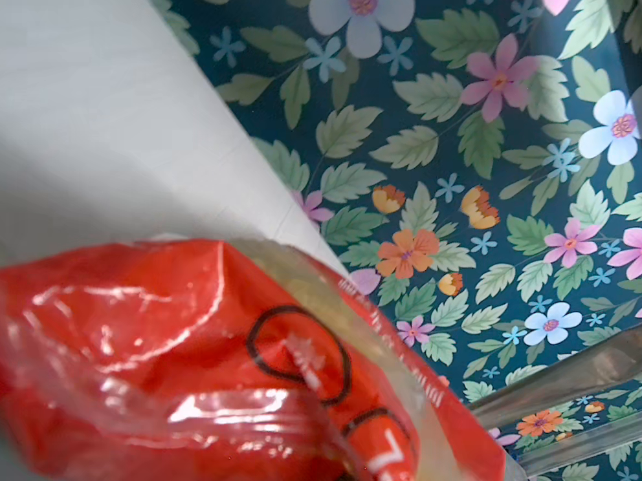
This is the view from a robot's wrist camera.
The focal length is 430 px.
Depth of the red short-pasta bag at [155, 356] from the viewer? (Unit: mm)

92 millimetres

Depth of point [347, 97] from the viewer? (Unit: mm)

422 millimetres

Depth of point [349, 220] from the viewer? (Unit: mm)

502 millimetres

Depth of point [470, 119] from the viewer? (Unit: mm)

432 millimetres

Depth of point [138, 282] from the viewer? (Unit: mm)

94 millimetres

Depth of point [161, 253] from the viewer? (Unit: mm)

98 millimetres

